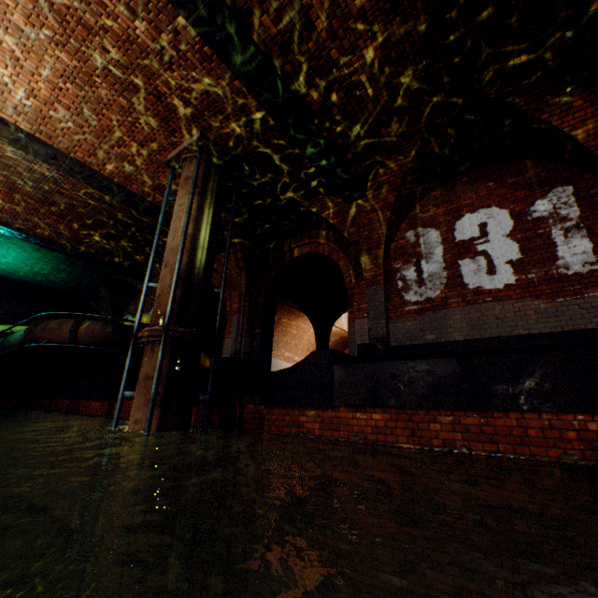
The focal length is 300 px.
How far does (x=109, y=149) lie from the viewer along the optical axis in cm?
675

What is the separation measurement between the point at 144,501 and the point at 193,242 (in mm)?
4502

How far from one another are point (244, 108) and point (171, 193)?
3.49 meters

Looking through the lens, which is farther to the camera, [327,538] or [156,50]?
[156,50]

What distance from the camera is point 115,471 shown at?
871 cm

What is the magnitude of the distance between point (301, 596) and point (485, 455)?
11.5 ft

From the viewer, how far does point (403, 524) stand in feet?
13.1

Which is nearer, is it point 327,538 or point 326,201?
point 327,538

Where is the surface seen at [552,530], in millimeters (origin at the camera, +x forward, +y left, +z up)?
(3197, -2713, -2473)

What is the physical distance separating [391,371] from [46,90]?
801 cm

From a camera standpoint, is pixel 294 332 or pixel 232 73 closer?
pixel 232 73

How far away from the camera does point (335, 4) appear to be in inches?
168

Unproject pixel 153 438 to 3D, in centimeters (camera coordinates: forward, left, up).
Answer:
(482, 234, -225)

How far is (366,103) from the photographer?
5.58 m

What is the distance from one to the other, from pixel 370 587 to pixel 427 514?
1291mm

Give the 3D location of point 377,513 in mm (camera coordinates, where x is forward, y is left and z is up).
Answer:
(4227, -1103, -3031)

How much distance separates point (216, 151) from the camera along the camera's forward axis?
678 centimetres

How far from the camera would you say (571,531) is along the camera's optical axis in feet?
10.2

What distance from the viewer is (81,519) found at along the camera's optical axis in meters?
8.68

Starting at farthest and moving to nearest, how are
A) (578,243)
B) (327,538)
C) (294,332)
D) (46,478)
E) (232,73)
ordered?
(294,332) > (46,478) > (578,243) > (232,73) > (327,538)

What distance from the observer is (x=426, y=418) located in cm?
422

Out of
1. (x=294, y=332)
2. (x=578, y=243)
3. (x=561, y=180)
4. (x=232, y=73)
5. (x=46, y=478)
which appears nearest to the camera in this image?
(x=232, y=73)

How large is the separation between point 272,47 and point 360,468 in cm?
660
